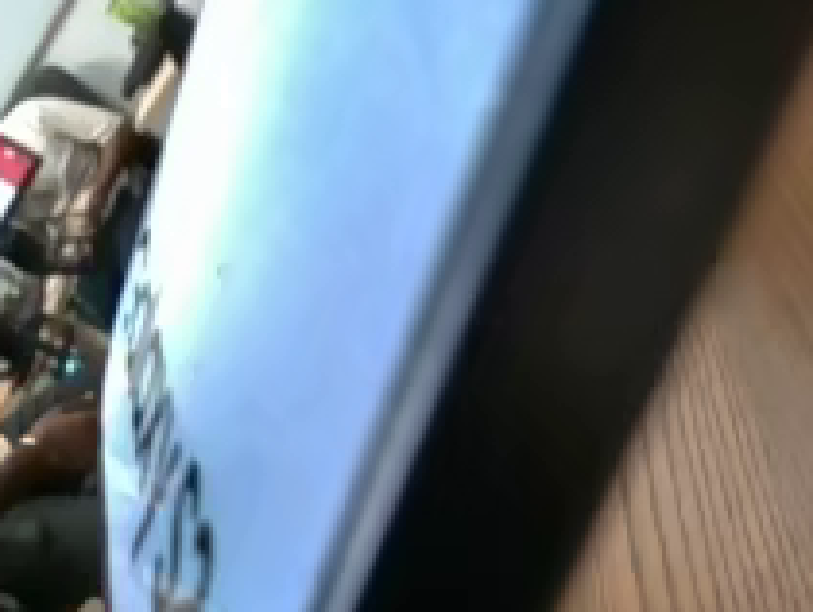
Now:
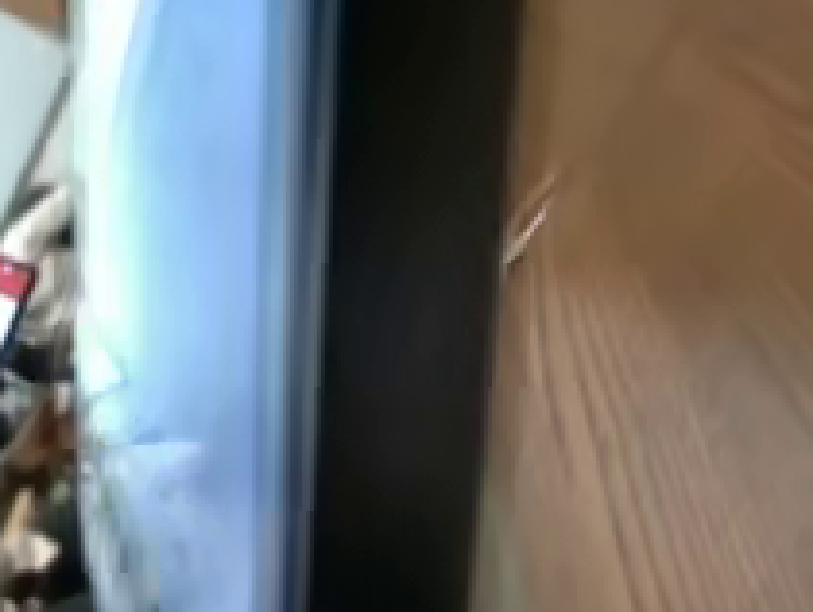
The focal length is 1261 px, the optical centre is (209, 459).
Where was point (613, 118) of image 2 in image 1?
hidden
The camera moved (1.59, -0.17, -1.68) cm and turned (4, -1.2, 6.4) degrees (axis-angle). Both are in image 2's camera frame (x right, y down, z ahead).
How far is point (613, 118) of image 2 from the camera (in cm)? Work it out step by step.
Same point in image 1: hidden, so can't triangulate
Estimated depth ≈ 79.4 cm
